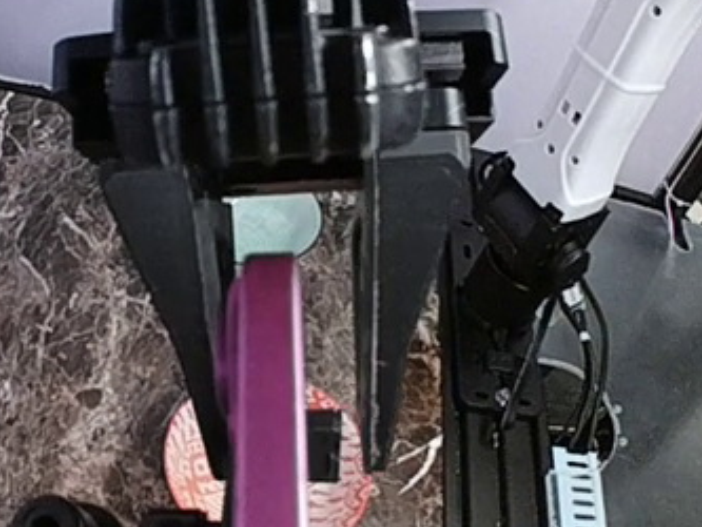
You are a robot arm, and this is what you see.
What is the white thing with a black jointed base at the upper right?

A robot arm

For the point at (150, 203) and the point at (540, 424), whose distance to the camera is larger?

the point at (540, 424)

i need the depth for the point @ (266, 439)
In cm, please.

8.0 centimeters

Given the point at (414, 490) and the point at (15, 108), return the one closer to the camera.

the point at (414, 490)

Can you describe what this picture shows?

A black two-fingered gripper is over a brown marbled surface with a slim purple object between its fingers, and a white robot arm stands on a black mount to the right.

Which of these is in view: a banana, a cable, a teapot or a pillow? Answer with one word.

Cable

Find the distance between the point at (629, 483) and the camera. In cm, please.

51.4 centimeters

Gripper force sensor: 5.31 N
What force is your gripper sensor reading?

5.31 N

